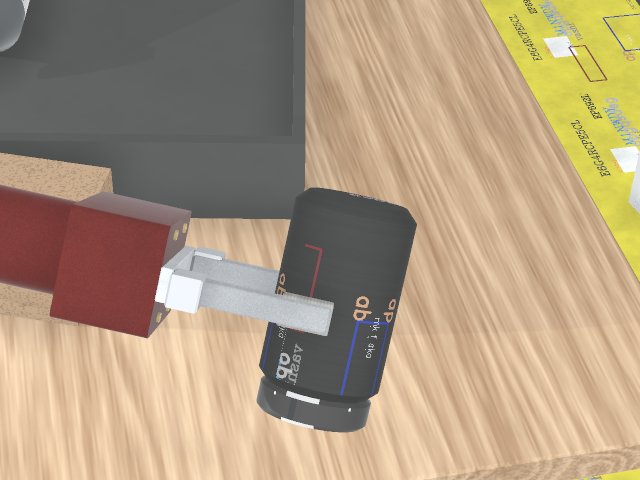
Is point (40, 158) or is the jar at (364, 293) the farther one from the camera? point (40, 158)
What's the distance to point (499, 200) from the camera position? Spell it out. one hundred fourteen centimetres
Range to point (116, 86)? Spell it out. one hundred twenty-four centimetres
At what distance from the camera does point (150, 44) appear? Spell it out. one hundred twenty-nine centimetres
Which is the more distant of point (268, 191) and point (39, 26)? point (39, 26)
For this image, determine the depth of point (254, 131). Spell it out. one hundred twenty centimetres
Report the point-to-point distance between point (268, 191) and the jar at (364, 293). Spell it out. forty-two centimetres
